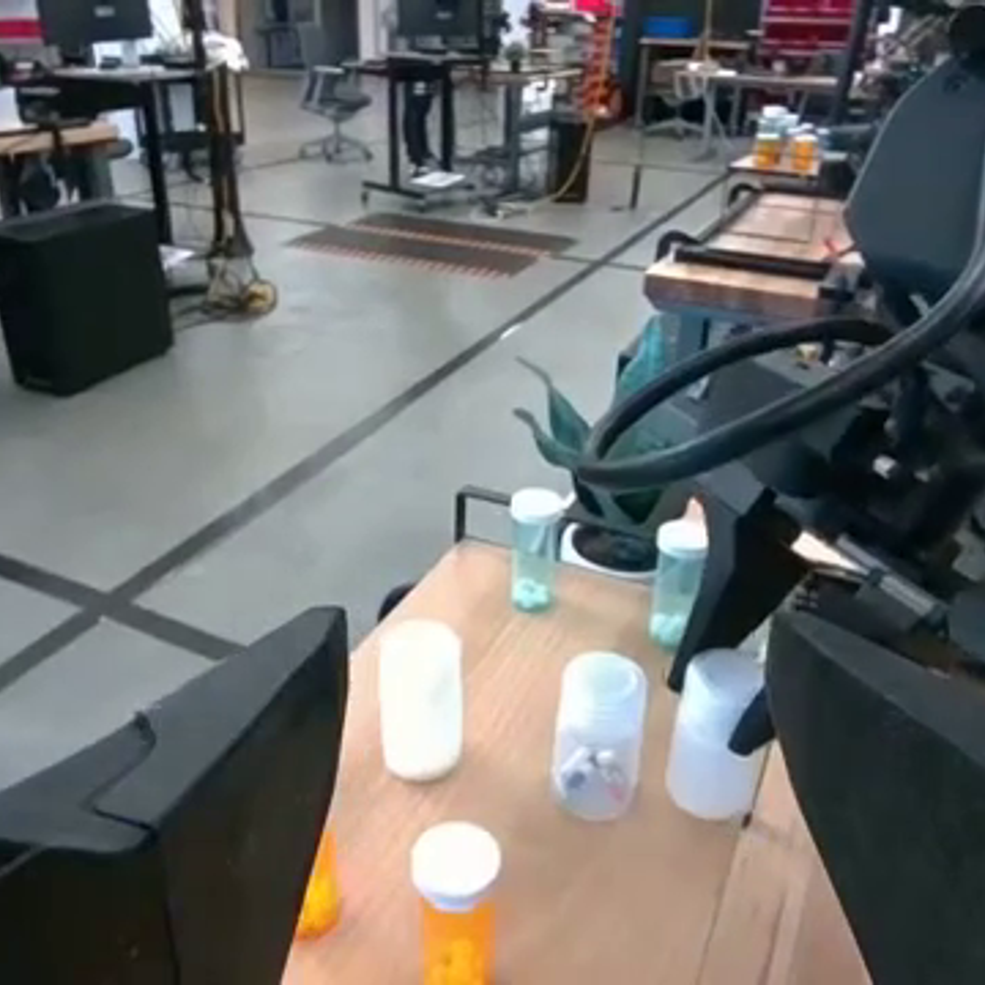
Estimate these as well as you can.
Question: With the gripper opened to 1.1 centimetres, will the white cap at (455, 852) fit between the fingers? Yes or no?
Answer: no

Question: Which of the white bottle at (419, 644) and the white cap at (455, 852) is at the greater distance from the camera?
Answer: Of the white bottle at (419, 644) and the white cap at (455, 852), the camera is farther from the white bottle.

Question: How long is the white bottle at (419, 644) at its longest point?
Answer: Measured along its longest side, the white bottle at (419, 644) is about 6.6 centimetres.

